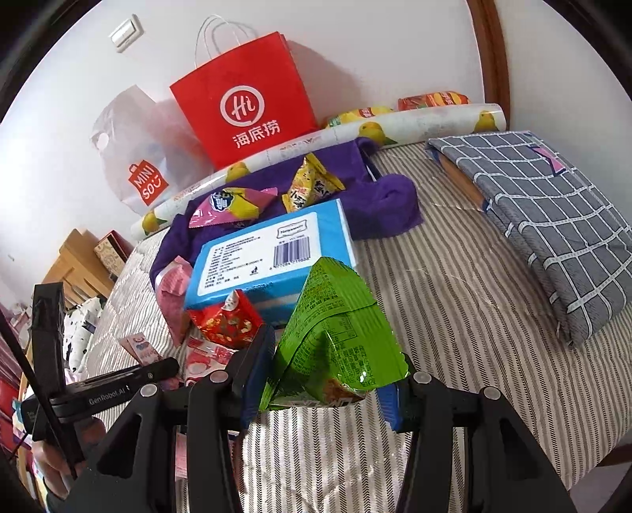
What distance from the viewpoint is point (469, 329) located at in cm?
15.9

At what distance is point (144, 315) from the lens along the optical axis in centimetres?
29.5

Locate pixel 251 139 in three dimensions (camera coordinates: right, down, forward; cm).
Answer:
(-13.4, -24.9, 41.0)

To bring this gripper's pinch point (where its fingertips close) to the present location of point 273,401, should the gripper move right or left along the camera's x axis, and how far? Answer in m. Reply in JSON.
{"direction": "left", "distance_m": 0.023}

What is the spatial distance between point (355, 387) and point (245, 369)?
1.51 inches

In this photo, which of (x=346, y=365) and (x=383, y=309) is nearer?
(x=346, y=365)

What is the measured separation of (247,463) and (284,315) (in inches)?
5.19

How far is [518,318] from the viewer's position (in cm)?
14.6

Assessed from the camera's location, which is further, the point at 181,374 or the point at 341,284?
the point at 181,374

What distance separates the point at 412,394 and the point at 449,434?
0.02m

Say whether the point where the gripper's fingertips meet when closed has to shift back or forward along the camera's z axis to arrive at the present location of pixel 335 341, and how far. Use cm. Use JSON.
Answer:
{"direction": "back", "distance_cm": 5.1}

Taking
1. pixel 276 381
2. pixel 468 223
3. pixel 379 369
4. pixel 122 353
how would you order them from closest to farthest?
pixel 379 369 → pixel 276 381 → pixel 468 223 → pixel 122 353

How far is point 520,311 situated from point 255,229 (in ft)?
0.82

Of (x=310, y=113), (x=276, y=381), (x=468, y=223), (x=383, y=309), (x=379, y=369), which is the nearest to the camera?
(x=379, y=369)

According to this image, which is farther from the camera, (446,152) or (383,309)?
(446,152)

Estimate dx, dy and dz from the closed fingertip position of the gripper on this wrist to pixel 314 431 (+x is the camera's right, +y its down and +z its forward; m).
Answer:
(-0.006, 0.080, 0.017)

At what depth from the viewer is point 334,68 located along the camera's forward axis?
15.49 inches

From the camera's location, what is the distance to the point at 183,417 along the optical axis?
0.06 meters

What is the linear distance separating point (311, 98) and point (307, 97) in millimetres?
104

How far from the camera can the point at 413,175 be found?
1.034 feet

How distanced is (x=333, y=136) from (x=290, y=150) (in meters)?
0.08

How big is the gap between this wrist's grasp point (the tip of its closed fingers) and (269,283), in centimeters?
6.5

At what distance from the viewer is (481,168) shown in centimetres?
22.2

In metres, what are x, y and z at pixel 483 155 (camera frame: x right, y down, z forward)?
(0.219, -0.152, 0.249)

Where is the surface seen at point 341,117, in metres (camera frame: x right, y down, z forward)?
(0.042, -0.305, 0.425)

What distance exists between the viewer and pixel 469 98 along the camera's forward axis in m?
0.42

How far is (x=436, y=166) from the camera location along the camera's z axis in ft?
1.04
